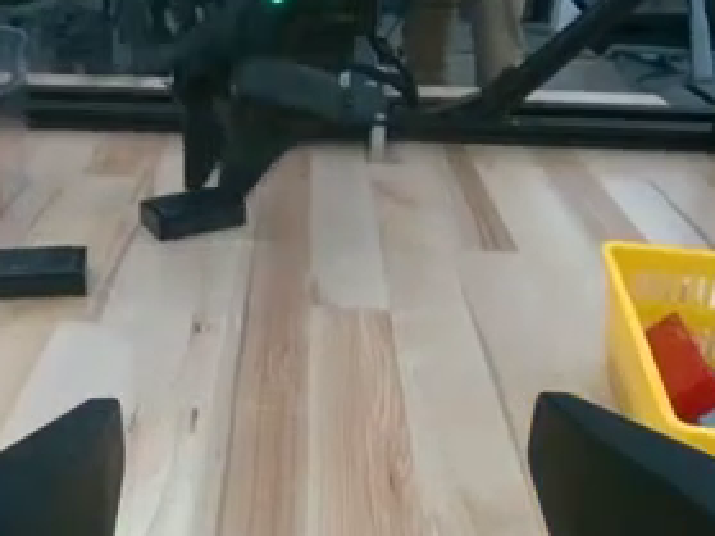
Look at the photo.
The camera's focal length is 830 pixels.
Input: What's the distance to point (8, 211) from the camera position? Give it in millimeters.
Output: around 547 millimeters
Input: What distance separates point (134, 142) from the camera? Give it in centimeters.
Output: around 69.3 centimeters
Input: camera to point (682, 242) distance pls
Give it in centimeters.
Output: around 57.9 centimeters
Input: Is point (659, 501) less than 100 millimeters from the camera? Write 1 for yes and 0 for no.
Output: 1
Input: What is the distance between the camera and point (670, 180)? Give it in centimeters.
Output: around 69.2 centimeters
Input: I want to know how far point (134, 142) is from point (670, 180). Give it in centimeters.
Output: around 43.8 centimeters
